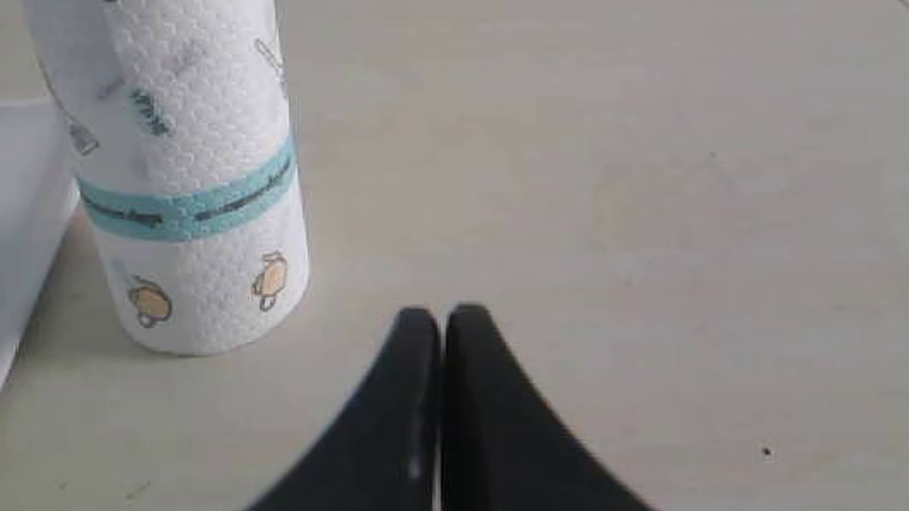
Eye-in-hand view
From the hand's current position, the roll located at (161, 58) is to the left.
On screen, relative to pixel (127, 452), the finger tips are higher.
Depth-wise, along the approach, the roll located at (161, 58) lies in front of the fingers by 16.1 cm.
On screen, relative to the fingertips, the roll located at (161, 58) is higher.
